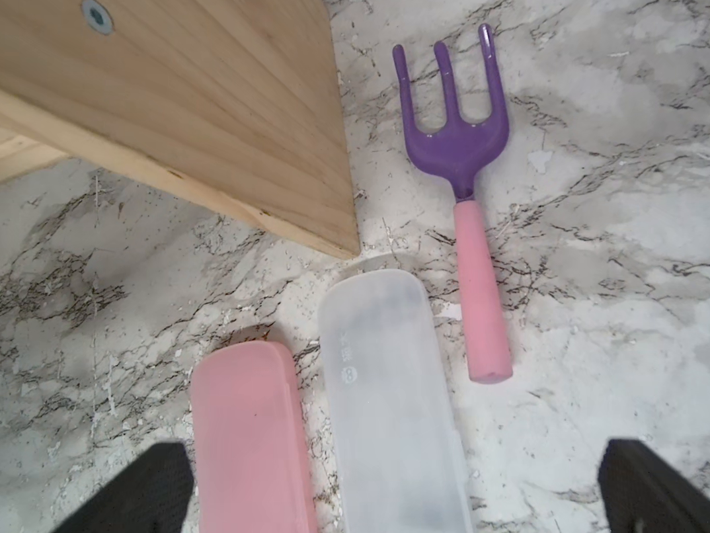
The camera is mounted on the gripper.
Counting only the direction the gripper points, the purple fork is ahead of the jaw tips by 0.227 meters.
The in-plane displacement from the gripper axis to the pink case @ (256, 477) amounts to 0.087 meters to the left and 0.179 meters down.
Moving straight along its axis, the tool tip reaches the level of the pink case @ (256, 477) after 0.125 meters.
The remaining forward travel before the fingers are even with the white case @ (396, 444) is 0.123 meters.
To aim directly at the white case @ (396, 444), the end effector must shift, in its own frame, down.
